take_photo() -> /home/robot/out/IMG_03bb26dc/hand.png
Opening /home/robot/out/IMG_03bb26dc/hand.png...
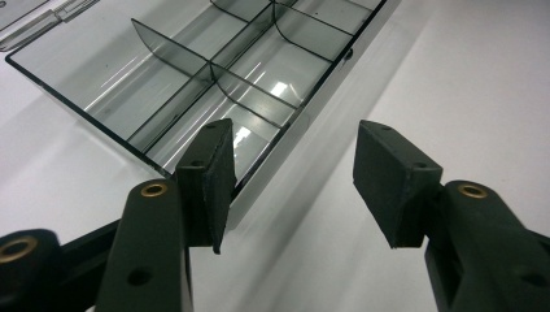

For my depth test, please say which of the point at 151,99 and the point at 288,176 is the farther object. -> The point at 151,99
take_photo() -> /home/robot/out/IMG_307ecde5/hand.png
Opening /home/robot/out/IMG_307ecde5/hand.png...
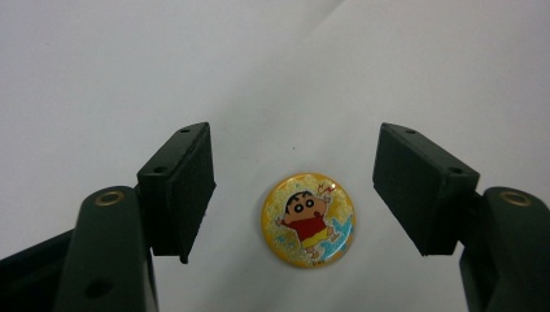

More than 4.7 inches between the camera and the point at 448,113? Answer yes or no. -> Yes
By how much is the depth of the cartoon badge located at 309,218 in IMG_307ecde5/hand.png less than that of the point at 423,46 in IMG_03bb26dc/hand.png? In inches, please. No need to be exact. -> 2 inches
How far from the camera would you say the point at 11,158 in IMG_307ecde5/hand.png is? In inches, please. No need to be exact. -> 6 inches
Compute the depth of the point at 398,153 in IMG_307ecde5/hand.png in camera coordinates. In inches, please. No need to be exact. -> 4 inches
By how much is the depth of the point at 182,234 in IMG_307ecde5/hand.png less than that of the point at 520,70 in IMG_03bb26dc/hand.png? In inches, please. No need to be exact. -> 4 inches
